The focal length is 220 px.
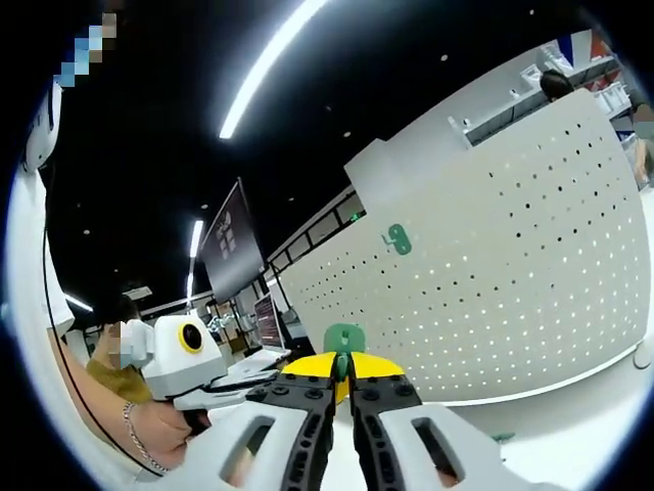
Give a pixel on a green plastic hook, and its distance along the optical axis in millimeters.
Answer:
(343,340), 125 millimeters

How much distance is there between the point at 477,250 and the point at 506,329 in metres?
0.120

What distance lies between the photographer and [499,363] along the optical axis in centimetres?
21.8

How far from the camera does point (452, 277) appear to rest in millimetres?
258

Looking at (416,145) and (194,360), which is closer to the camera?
(194,360)

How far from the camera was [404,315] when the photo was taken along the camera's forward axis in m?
0.320

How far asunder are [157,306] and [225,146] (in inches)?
208.90

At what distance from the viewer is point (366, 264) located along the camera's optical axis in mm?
351

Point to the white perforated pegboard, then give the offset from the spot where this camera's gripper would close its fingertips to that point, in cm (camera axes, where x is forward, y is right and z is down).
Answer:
(492, 276), offset (9.2, 17.9, -2.4)

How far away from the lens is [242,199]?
27.44 inches

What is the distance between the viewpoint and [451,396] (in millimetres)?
278

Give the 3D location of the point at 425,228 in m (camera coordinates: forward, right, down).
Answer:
(0.271, 0.115, -0.031)

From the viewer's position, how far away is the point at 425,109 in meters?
2.366

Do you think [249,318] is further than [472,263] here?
Yes

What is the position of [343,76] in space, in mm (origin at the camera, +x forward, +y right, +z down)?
(1652, 46, -1769)

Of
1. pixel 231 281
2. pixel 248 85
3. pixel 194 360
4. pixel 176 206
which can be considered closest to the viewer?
pixel 194 360

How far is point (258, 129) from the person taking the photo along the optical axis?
1947 mm

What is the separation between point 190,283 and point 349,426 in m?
5.584

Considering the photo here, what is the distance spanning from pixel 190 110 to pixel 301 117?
1215 millimetres
